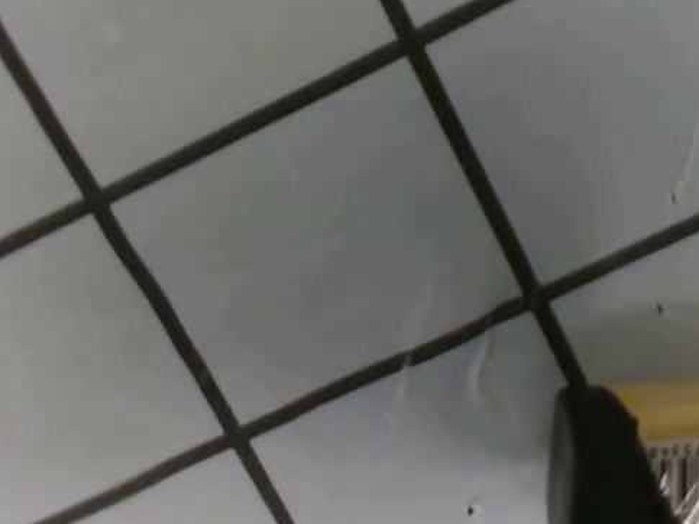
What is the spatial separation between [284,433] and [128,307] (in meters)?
0.031

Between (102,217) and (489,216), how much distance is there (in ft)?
0.187

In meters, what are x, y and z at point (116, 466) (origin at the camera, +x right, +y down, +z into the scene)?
(-0.036, 0.032, 0.140)

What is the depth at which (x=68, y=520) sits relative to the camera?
14.2 cm

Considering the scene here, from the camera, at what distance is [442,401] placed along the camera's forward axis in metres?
0.135

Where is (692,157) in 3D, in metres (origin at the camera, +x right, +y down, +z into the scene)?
(0.049, -0.015, 0.124)

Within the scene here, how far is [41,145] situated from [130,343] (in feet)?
0.105

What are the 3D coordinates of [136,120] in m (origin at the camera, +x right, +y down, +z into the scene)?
(-0.030, -0.020, 0.127)

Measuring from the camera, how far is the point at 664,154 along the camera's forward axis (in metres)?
0.124

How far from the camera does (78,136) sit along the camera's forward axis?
0.128 m

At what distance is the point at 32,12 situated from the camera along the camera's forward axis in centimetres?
12.4

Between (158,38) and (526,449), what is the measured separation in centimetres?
8.2

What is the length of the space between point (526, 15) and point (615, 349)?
2.02 inches

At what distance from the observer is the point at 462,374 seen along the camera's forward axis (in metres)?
0.134

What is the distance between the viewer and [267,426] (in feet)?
0.451

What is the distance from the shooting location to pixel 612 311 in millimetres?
130

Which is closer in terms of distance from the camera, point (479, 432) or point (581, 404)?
point (581, 404)

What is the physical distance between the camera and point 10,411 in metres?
0.138

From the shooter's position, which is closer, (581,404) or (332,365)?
(581,404)

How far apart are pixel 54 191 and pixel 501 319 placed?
6.9 centimetres
